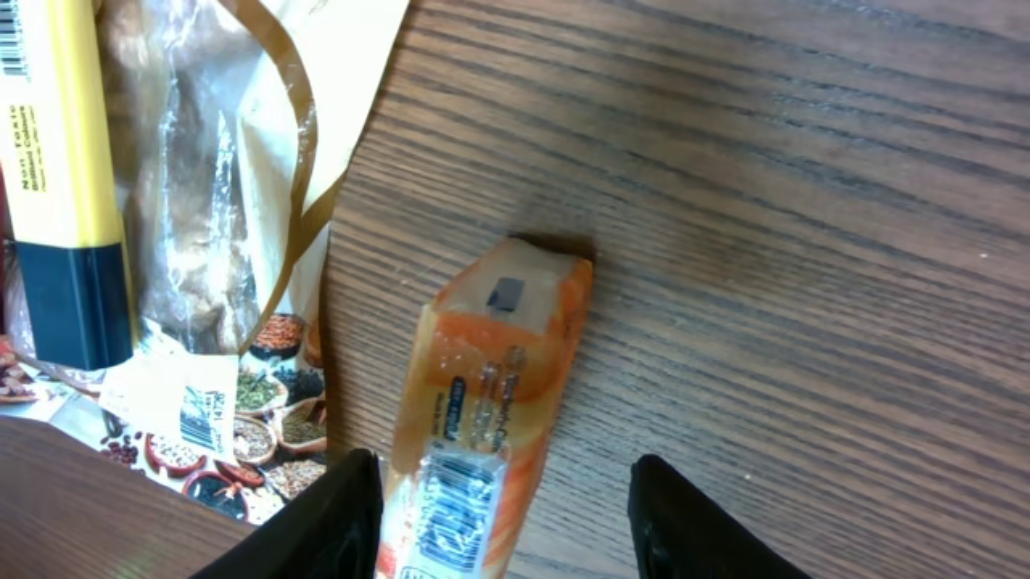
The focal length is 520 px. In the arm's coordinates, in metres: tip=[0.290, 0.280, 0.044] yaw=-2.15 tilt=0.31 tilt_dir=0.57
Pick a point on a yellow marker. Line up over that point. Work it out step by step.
Yellow marker: at (55, 150)
Going straight down, the gripper lands at: (511, 473)
Error right in the picture: about -0.119 m
Error up in the picture: about 0.055 m
Picture right, in the arm's axes = (cos(yaw), sin(yaw)) = (cos(-2.15), sin(-2.15)) = (-0.547, -0.837)
Picture up, in the arm's axes = (-sin(yaw), cos(yaw)) = (0.837, -0.547)
Move = error right * picture right + error up * picture up = -0.119 * (-0.547, -0.837) + 0.055 * (0.837, -0.547) = (0.111, 0.070) m
New position = tip + move = (0.290, 0.280) + (0.111, 0.070) = (0.401, 0.350) m
Length of the move = sqrt(0.111^2 + 0.070^2) = 0.131 m
Lined up already (within 0.02 m)? 0.131 >= 0.02, so no
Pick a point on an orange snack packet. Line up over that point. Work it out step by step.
Orange snack packet: at (506, 316)
Going straight down, the gripper lands at: (511, 473)
Error right in the picture: about -0.003 m
Error up in the picture: about 0.029 m
Picture right, in the arm's axes = (cos(yaw), sin(yaw)) = (cos(-2.15), sin(-2.15)) = (-0.547, -0.837)
Picture up, in the arm's axes = (-sin(yaw), cos(yaw)) = (0.837, -0.547)
Move = error right * picture right + error up * picture up = -0.003 * (-0.547, -0.837) + 0.029 * (0.837, -0.547) = (0.026, -0.013) m
New position = tip + move = (0.290, 0.280) + (0.026, -0.013) = (0.316, 0.267) m
Length of the move = sqrt(0.026^2 + (-0.013)^2) = 0.029 m
Lined up already (within 0.02 m)? 0.029 >= 0.02, so no
